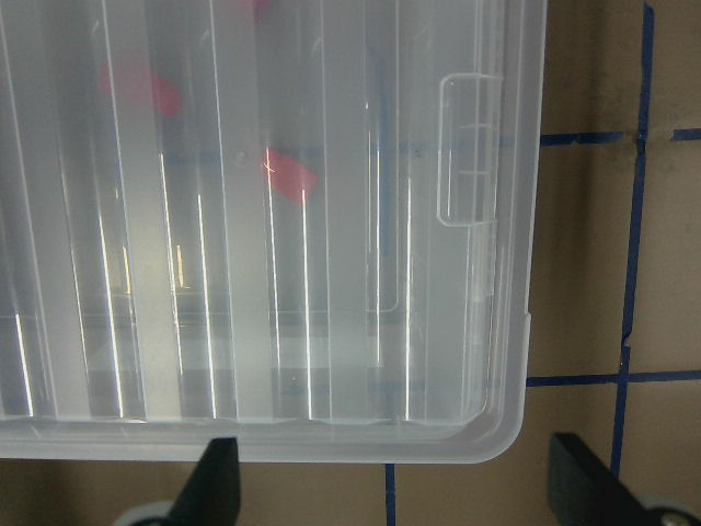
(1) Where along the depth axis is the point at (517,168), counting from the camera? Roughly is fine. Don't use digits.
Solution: twenty-eight centimetres
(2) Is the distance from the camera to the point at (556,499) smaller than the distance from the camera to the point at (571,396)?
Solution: yes
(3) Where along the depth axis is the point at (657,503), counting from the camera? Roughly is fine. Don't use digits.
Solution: fifty-four centimetres
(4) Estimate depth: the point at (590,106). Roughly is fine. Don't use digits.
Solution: forty-six centimetres
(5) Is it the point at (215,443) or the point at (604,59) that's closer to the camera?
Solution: the point at (215,443)
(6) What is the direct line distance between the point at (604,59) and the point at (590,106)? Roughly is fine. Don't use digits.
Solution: four centimetres
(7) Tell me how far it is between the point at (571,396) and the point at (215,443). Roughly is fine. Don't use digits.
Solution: forty-seven centimetres
